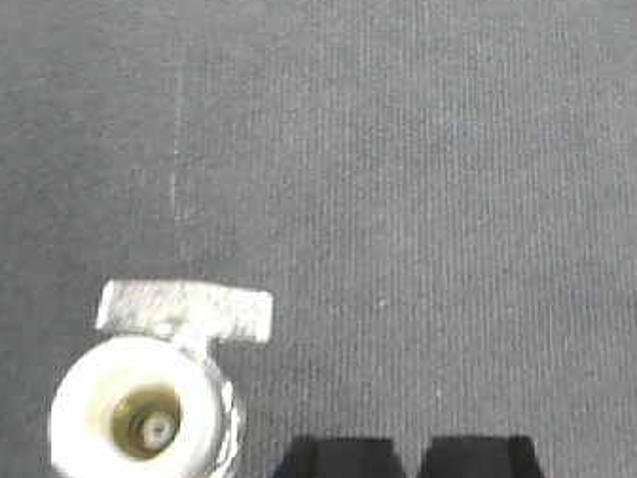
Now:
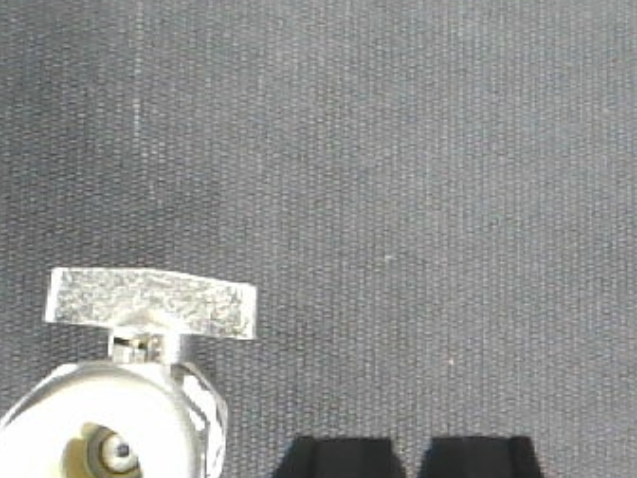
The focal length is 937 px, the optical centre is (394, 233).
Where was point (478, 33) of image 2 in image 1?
[455, 122]
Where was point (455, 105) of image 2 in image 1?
[437, 178]
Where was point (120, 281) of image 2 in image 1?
[161, 291]
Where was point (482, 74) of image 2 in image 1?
[459, 154]
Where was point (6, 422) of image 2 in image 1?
[70, 374]
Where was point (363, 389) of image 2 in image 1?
[361, 416]
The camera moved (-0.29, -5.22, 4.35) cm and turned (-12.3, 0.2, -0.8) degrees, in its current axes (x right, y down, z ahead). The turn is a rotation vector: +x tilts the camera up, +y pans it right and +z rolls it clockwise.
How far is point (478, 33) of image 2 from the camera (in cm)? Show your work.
In image 1: (455, 122)
Lens distortion: small
Corrected for the turn = (455, 122) rotated by (12.3, -0.2, 0.8) degrees = (458, -90)
Shift in y = -90 - 33 = -123 px
Pixels from centre = -90 - 233 = -323 px
Depth = (focal length * move down - pixels from centre * move ahead) / shift = (937 * (-5.22) - (-323) * 4.35) / (-123) = (-4891.14 - (-1405.05)) / (-123) = -3486.09 / (-123) = 28.3 cm
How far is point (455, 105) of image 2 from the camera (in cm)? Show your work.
In image 1: (437, 178)
Lens distortion: small
Corrected for the turn = (437, 178) rotated by (12.3, -0.2, 0.8) degrees = (437, -29)
Shift in y = -29 - 105 = -134 px
Pixels from centre = -29 - 233 = -262 px
Depth = (focal length * move down - pixels from centre * move ahead) / shift = (937 * (-5.22) - (-262) * 4.35) / (-134) = (-4891.14 - (-1139.7)) / (-134) = -3751.44 / (-134) = 28.0 cm
